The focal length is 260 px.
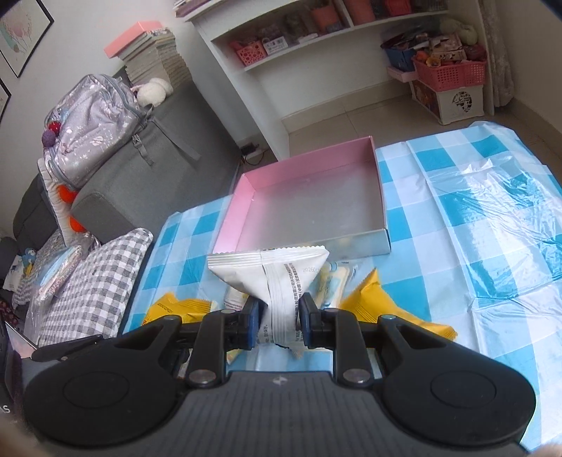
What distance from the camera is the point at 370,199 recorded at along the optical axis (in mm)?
364

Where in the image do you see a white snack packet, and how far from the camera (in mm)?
(270, 278), 123 mm

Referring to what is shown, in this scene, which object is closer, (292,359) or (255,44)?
(292,359)

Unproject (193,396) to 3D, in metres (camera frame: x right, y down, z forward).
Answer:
(-0.019, 0.035, 0.048)

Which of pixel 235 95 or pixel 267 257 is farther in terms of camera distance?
pixel 235 95

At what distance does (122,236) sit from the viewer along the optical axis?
0.57m

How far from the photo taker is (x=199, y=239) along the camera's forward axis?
1.642 ft

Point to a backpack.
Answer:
(91, 123)

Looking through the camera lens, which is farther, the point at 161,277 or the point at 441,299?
the point at 161,277

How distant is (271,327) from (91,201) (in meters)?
0.63

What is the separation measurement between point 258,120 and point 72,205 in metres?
0.69

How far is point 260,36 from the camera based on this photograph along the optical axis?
0.84 metres

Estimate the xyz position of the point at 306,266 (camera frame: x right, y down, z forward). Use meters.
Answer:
(0.013, 0.013, 0.125)

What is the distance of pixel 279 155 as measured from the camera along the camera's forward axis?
3.278ft

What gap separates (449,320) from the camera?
216 mm

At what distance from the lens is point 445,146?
363mm

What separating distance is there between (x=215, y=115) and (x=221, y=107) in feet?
0.24

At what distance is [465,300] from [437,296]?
0.03 metres

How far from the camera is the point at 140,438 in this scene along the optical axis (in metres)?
0.03

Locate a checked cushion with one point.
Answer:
(91,288)
